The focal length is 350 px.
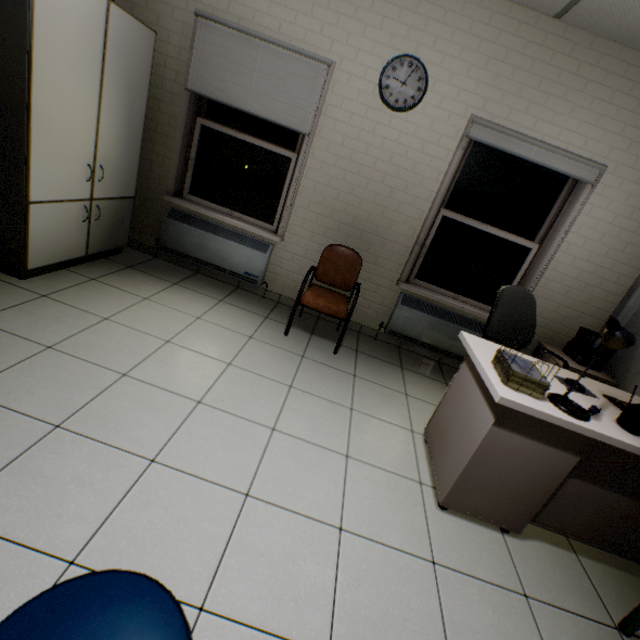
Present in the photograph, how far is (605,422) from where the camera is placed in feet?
5.94

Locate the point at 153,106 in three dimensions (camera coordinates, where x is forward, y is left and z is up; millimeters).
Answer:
(3501, 1680, 2159)

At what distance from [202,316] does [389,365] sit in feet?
6.25

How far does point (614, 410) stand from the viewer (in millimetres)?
2011

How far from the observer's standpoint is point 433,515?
204 cm

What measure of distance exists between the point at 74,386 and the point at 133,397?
32 cm

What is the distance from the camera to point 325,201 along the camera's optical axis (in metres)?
3.59

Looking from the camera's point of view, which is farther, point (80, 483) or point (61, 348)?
point (61, 348)

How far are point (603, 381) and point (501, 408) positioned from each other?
2.21 meters

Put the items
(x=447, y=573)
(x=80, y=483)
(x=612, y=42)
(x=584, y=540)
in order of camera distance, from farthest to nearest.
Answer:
(x=612, y=42), (x=584, y=540), (x=447, y=573), (x=80, y=483)

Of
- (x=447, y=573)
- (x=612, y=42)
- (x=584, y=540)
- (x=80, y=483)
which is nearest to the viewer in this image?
(x=80, y=483)

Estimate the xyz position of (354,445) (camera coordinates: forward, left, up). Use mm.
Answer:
(2348, -233, -837)

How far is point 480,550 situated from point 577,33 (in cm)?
402

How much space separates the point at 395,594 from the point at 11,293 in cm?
314

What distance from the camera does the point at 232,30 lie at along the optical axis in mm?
3126

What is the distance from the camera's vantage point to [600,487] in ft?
6.24

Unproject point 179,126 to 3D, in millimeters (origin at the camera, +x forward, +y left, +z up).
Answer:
(3512, 1422, 1969)

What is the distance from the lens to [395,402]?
9.76 ft

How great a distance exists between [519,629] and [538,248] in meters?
3.22

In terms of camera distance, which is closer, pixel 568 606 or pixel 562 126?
pixel 568 606

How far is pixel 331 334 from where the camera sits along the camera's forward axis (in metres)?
3.77

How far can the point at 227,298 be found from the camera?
3.72 metres

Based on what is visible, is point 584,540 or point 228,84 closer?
point 584,540
